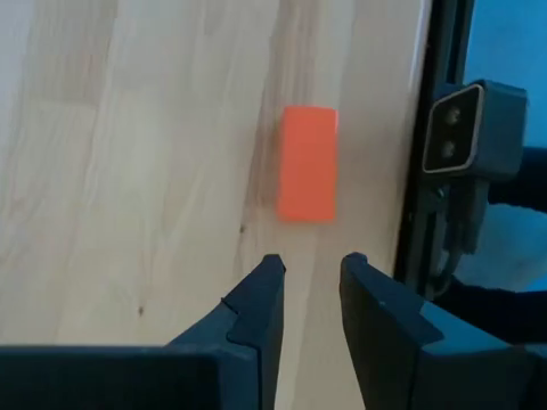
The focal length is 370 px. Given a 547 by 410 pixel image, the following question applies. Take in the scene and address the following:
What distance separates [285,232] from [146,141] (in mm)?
100

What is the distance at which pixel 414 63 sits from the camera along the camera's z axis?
9.54 inches

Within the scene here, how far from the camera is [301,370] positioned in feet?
0.739

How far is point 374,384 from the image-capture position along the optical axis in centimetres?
7.1

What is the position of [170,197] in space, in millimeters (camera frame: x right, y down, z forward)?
(-61, -4, 220)

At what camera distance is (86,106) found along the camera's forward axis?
8.51 inches

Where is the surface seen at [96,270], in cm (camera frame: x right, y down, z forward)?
(-10.3, 3.8, 21.3)

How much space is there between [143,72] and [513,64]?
25.0 cm

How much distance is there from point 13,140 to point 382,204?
224 millimetres

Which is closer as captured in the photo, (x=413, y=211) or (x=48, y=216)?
(x=48, y=216)

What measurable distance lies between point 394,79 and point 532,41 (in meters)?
0.113

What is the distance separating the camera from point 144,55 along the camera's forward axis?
0.221 m

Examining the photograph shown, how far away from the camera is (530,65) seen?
0.262 metres

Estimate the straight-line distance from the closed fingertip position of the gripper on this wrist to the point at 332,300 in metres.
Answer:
0.130

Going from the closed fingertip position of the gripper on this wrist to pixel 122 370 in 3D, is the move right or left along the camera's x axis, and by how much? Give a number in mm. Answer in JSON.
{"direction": "left", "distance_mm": 24}

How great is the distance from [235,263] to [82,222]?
3.62 inches

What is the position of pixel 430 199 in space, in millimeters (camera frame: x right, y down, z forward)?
(97, -3, 228)

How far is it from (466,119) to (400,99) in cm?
5.7

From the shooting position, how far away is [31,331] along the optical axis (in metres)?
0.207

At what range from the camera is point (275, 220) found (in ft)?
0.745

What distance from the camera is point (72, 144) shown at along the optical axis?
0.214 meters

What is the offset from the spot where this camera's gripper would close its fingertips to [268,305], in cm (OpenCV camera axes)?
(-1.1, 0.0, -3.7)

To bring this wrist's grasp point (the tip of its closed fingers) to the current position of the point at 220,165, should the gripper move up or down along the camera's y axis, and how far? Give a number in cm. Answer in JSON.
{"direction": "up", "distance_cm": 4.4}

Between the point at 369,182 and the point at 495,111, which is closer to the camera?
the point at 495,111

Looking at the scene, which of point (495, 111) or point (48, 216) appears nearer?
point (495, 111)
